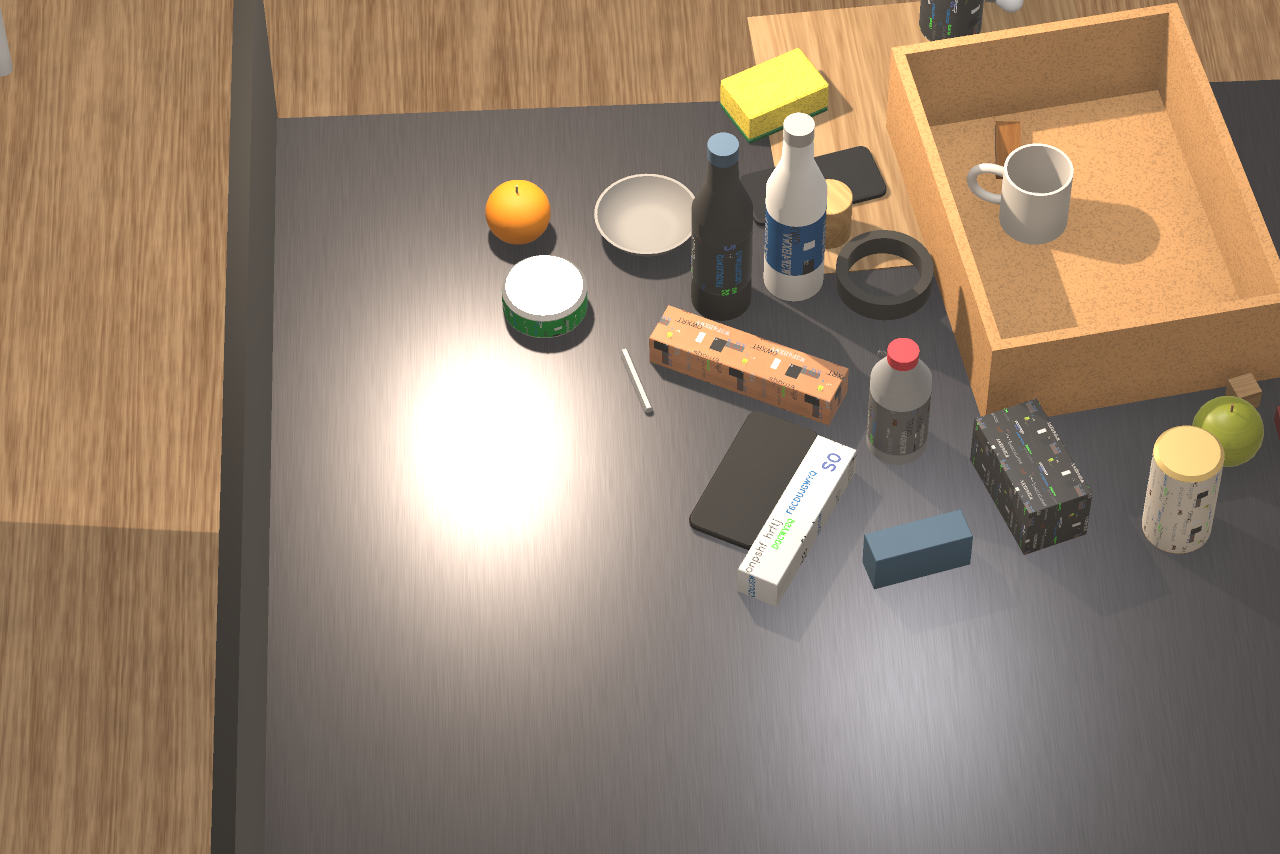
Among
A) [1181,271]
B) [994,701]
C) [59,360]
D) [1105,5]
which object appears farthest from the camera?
[1105,5]

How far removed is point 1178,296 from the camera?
12.611ft

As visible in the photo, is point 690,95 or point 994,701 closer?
point 994,701

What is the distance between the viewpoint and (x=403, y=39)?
201.38 inches

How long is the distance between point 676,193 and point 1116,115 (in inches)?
18.55

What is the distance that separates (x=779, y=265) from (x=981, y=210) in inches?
9.50

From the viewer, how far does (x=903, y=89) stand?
12.684ft

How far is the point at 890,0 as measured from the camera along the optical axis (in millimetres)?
5151

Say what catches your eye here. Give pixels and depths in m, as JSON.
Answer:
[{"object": "phone", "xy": [751, 479], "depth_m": 3.706}]

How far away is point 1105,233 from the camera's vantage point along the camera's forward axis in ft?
12.78

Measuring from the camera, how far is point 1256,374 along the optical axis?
3.77 meters

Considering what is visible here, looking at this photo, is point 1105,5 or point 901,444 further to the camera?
point 1105,5

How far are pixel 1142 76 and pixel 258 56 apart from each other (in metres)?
0.92

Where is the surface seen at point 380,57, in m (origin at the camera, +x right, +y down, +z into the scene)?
(-0.343, -0.489, 5.096)

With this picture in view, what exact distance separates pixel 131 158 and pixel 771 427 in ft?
4.97

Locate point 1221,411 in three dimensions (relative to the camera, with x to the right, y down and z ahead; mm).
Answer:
(556, -15, 3683)

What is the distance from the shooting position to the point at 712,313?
12.562ft

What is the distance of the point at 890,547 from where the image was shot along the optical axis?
142.11 inches
